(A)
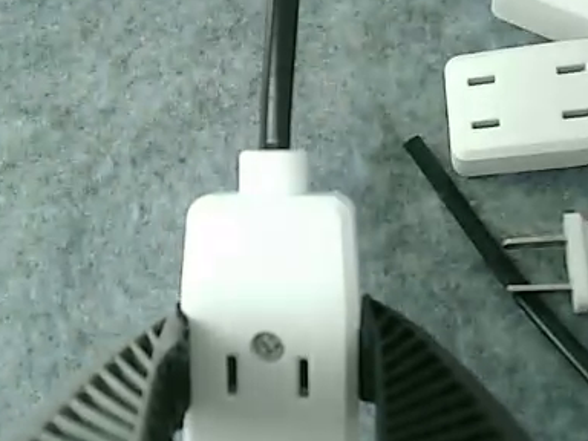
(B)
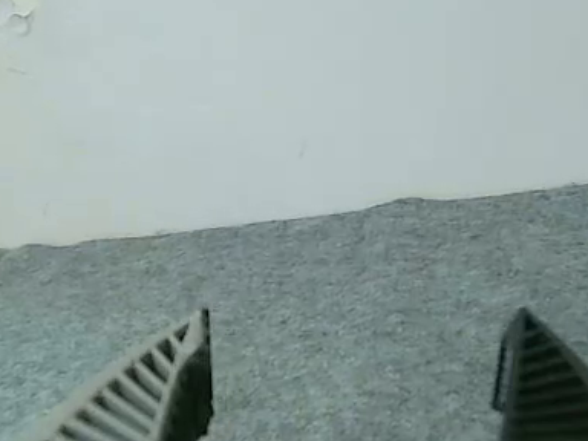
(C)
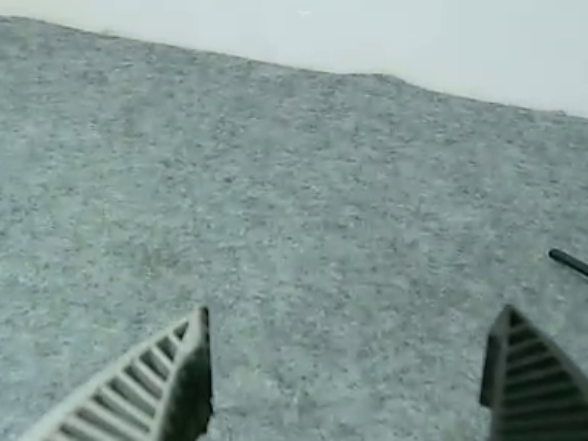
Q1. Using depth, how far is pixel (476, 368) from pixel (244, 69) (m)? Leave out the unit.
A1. 0.248

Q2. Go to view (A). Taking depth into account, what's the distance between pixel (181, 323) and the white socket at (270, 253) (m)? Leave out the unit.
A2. 0.020

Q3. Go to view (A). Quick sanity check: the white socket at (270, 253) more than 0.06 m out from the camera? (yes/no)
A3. yes

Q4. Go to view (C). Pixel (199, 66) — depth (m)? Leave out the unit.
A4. 0.438

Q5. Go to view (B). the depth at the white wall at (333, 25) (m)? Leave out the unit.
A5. 0.425

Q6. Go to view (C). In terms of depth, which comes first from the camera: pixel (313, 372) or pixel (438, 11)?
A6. pixel (313, 372)

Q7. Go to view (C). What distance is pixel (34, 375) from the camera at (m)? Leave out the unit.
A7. 0.267

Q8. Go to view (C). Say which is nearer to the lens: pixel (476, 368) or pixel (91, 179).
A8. pixel (476, 368)

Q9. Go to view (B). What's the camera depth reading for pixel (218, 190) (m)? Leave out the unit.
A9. 0.507

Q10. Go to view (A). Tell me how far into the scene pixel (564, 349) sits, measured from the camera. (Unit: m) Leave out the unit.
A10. 0.173

